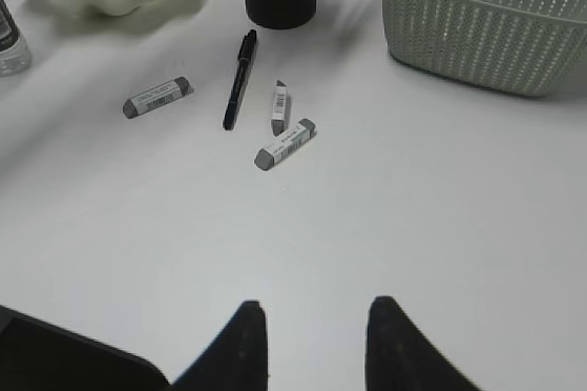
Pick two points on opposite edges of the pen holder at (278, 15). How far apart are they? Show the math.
Actual span ≈ 6.8 cm
Edge pixels: (248, 14), (313, 14)
Span in the image = 313 − 248 = 65 px
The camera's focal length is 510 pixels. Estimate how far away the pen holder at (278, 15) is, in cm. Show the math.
Depth = focal length × actual span ÷ span in the image = 510 × 6.8 ÷ 65 = 53.4 cm
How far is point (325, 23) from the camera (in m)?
0.547
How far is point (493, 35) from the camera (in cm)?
43.9
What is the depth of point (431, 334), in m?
0.350
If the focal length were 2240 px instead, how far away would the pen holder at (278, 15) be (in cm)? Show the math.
Depth = focal length × actual span ÷ span in the image = 2240 × 6.8 ÷ 65 = 234.3 cm
